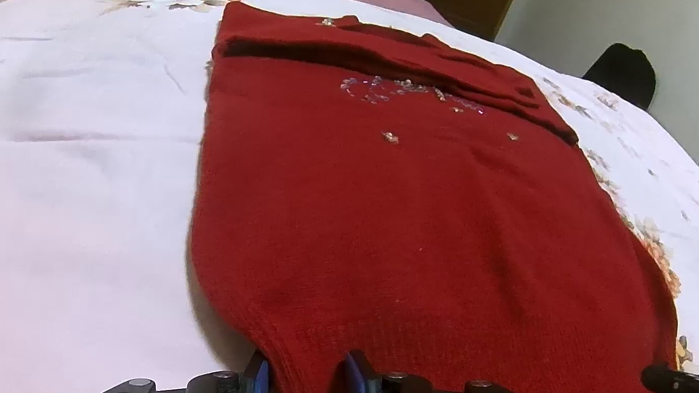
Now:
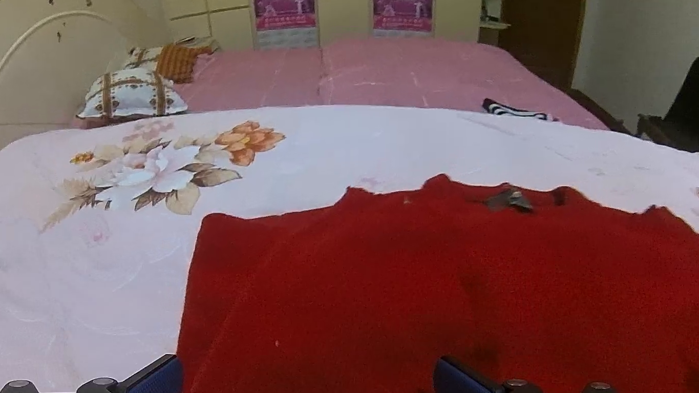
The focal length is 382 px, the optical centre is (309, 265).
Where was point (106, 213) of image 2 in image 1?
[149, 9]
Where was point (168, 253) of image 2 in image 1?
[199, 21]
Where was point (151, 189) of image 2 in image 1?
[177, 3]
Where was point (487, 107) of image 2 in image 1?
hidden
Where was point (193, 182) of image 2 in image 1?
[204, 3]
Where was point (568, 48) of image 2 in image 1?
[493, 16]
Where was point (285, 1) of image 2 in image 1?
out of view
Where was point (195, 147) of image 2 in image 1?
out of view
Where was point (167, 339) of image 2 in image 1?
[208, 41]
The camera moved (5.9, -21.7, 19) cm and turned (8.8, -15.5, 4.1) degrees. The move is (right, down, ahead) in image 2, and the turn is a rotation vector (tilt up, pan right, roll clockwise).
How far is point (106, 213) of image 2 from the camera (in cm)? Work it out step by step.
Same point in image 1: (149, 9)
Lens distortion: too large to triangulate
Depth by eye ≈ 29.2 cm
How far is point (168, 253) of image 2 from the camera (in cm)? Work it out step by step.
Same point in image 1: (199, 21)
Lens distortion: too large to triangulate
Depth by eye ≈ 25.4 cm
